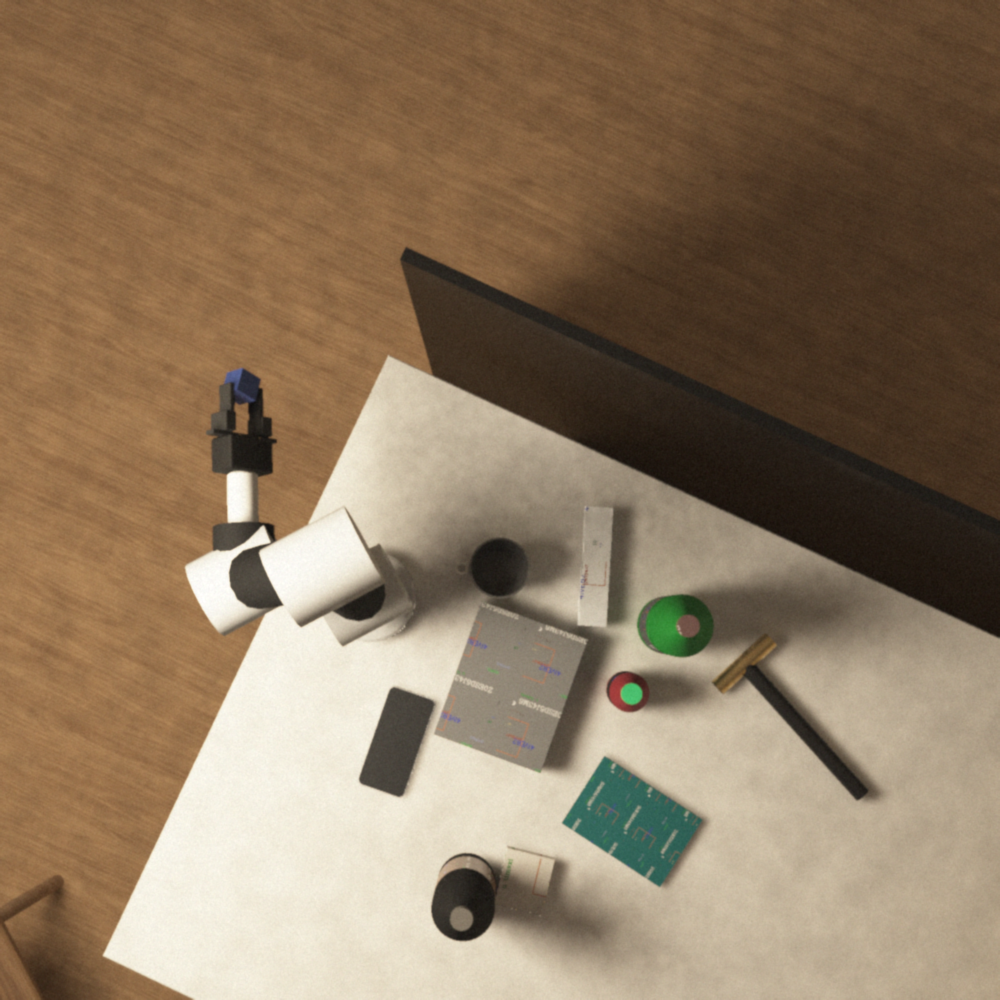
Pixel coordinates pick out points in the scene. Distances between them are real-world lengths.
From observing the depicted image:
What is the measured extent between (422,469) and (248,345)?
39.55 inches

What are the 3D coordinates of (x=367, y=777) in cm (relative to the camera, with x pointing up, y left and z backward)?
(-42.1, 20.1, -250.2)

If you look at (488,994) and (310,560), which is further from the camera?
(488,994)

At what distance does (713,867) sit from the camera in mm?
2499

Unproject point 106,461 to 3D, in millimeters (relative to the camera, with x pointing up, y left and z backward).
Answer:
(79, 812, -3406)

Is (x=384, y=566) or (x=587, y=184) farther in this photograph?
(x=587, y=184)

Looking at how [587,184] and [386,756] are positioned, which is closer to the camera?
[386,756]

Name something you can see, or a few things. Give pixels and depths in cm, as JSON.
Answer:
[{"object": "phone", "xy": [396, 741], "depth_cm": 250.5}]

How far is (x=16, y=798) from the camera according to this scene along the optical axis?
11.012 feet

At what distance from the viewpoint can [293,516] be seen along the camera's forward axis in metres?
3.397

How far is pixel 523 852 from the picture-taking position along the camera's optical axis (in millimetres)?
2474

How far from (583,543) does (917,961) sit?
807 millimetres

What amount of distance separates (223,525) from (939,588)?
1.505 metres

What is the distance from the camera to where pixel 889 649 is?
8.276 ft

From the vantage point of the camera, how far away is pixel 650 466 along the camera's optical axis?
10.651ft

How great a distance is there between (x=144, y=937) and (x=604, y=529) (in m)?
0.929

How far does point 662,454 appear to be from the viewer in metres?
3.007

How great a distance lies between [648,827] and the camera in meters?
2.492
